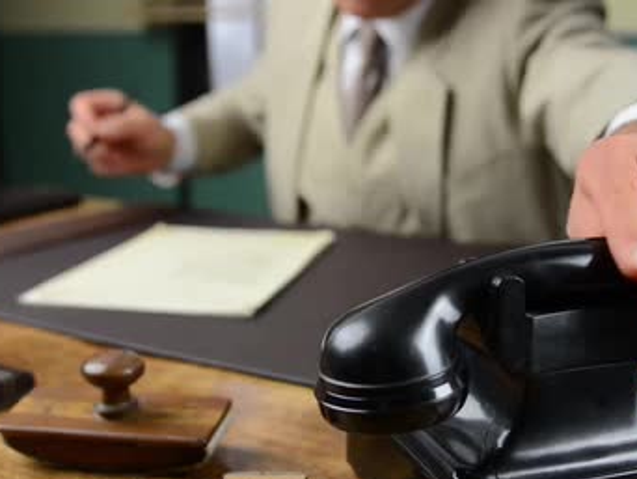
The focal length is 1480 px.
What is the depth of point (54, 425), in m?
0.77
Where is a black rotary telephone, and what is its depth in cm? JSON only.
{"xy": [531, 412], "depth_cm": 68.5}
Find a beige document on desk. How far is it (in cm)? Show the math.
Location: (187, 273)
Endpoints: (19, 299), (332, 243)
Size in pixels = √((332 − 19)² + (299 − 243)²) = 318 px
Real size ≈ 24.1 cm
Depth = focal length × real size / size in pixels = 1480 × 24.1 / 318 = 112.2 cm
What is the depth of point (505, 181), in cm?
139.4
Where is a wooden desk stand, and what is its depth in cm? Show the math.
Location: (114, 422)
Endpoints: (2, 420), (224, 425)
Size in pixels = √((224 − 2)² + (425 − 420)²) = 222 px
Real size ≈ 11.5 cm
Depth = focal length × real size / size in pixels = 1480 × 11.5 / 222 = 76.7 cm
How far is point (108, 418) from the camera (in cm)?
78.0
